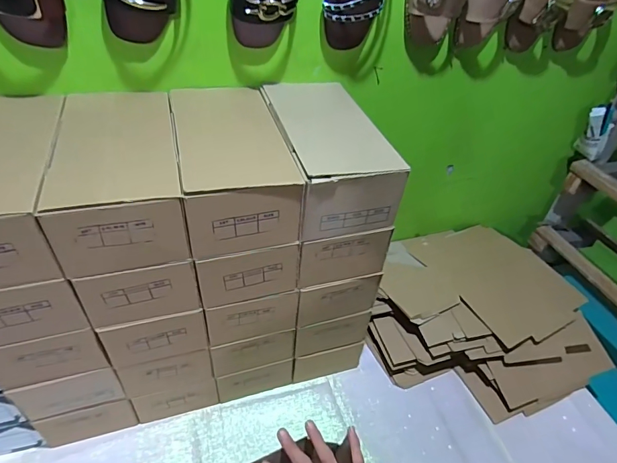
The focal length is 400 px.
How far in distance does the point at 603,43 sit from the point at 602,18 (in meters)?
0.122

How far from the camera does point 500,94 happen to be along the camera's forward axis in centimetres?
84.6

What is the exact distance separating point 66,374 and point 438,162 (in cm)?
84.6

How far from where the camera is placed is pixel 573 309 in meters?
0.868

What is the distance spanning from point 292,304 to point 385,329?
304 millimetres

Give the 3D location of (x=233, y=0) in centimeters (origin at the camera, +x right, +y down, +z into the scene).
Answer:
(-10.3, -31.5, 54.6)

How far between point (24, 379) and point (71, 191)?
1.048ft

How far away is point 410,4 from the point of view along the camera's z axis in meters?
0.625

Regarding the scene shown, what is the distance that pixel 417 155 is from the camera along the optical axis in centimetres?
96.0

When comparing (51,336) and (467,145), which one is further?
(467,145)

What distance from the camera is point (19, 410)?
598 mm

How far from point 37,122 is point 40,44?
0.340 feet

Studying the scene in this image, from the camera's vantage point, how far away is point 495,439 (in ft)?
2.472

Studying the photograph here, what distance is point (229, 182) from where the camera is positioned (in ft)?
1.498

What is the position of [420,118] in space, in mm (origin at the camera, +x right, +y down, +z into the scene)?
(252, -255, 906)

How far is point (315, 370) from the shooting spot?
80.4cm

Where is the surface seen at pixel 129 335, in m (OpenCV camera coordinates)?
(-0.248, 0.144, 0.555)

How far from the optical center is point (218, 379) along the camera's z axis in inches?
27.79

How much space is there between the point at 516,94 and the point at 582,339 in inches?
21.07

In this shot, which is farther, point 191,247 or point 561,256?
point 561,256

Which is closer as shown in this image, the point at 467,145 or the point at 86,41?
the point at 86,41

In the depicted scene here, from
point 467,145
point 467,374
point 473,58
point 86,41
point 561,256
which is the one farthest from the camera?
point 561,256

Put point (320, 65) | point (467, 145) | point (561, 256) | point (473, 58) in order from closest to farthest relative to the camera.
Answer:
point (320, 65) → point (473, 58) → point (467, 145) → point (561, 256)
